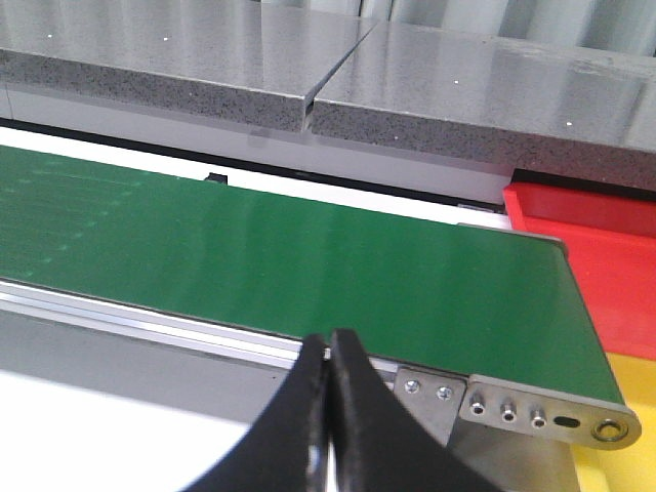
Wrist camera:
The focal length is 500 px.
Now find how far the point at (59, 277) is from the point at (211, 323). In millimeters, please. 91 millimeters
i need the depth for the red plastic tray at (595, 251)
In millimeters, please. 494 millimeters
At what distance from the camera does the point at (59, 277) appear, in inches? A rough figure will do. 11 inches
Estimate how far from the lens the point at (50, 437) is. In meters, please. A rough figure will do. 0.28 meters
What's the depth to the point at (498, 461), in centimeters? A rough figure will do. 27 centimeters
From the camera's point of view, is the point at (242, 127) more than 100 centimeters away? no
